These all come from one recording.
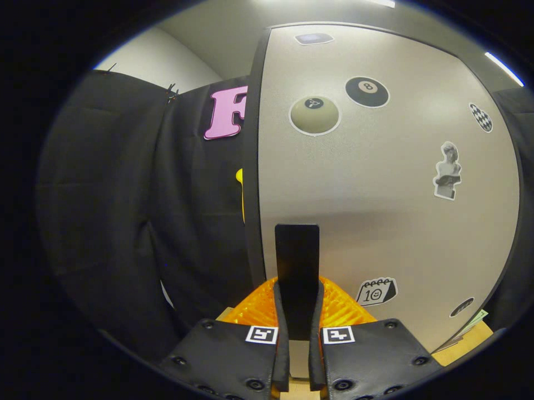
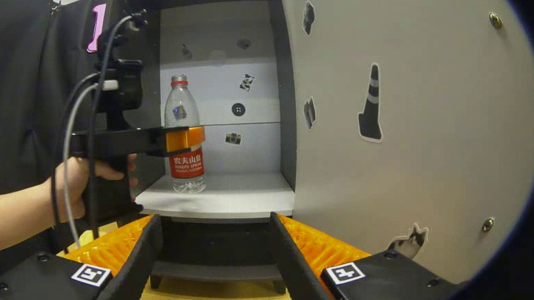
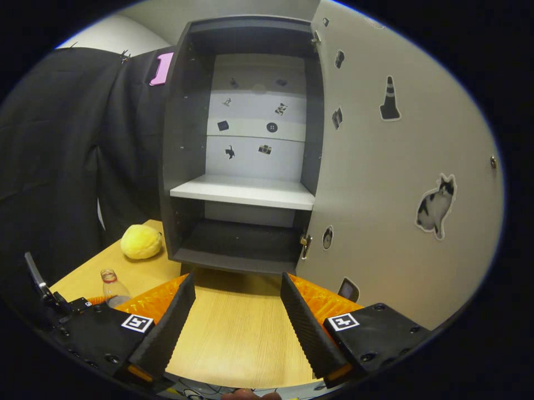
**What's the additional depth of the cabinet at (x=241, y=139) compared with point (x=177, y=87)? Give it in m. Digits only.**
0.32

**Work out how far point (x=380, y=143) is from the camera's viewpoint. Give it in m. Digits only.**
0.17

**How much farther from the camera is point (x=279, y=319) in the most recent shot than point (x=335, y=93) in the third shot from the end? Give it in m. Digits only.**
0.27

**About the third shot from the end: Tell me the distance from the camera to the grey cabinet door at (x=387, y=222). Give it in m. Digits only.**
0.13

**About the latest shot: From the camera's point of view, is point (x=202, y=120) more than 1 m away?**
No

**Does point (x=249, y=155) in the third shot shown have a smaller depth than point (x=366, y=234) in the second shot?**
No

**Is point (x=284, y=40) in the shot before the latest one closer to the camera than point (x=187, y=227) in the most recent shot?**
Yes

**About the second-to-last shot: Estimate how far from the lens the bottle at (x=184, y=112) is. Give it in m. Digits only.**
0.35

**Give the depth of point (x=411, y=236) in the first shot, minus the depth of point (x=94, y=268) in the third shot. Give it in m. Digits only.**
-0.26

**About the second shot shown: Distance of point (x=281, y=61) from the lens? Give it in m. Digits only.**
0.55

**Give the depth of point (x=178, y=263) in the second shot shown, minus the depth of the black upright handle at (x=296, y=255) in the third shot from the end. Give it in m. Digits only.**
0.36

